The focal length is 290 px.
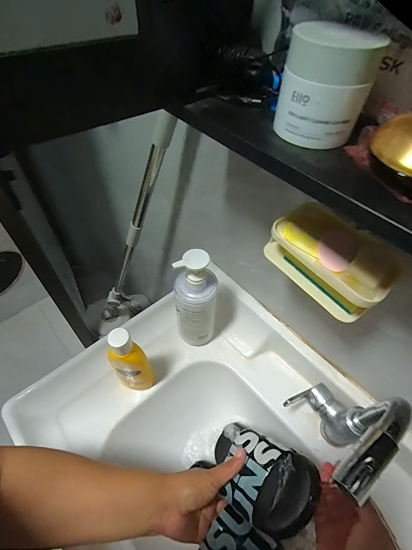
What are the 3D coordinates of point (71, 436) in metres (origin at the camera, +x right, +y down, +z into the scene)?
(-0.238, 0.285, 0.514)

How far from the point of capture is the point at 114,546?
422 mm

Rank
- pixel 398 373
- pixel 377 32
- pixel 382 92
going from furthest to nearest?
pixel 398 373
pixel 382 92
pixel 377 32

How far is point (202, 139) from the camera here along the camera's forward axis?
19.17 inches

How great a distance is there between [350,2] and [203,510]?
1.901 ft

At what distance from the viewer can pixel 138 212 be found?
0.630 m

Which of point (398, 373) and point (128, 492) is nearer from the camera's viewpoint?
point (128, 492)

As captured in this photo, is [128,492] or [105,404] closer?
[128,492]

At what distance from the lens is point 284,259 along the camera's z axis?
0.356 m

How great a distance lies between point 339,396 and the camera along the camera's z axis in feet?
1.799

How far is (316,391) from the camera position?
1.624 ft

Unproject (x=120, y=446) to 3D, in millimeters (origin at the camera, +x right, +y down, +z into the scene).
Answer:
(-156, 313, 531)

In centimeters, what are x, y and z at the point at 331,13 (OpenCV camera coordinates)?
(10.5, -22.0, 24.5)

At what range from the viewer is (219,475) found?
15.15 inches

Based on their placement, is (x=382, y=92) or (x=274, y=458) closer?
(x=382, y=92)

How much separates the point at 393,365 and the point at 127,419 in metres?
0.475

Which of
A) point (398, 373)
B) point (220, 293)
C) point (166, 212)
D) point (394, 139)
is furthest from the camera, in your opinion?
point (166, 212)

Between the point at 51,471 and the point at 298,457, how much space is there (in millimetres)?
297

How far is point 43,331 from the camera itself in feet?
5.099

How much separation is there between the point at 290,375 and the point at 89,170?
2.980 feet

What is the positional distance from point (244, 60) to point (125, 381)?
0.486m

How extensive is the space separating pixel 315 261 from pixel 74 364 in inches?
18.80

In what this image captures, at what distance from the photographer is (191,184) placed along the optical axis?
57.6cm
